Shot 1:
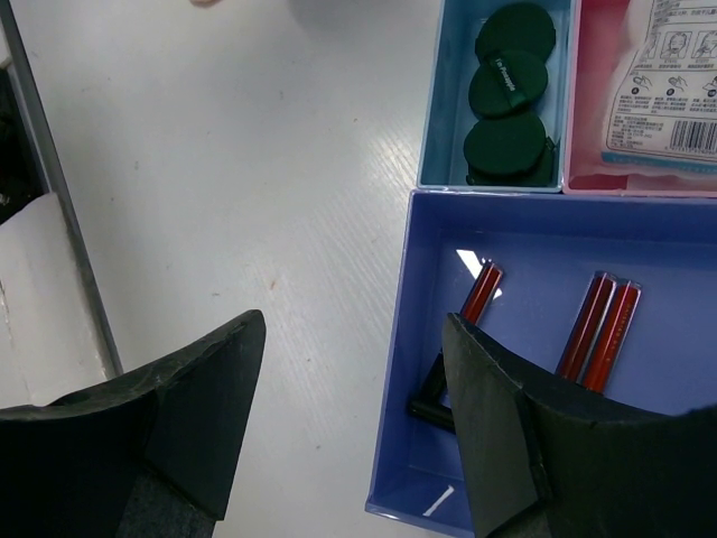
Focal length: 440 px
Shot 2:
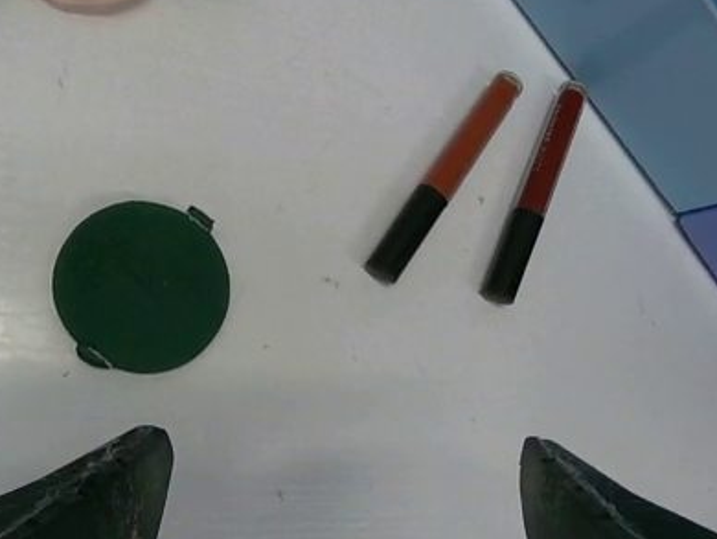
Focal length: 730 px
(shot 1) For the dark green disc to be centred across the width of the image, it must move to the left.
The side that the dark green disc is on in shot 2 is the left.
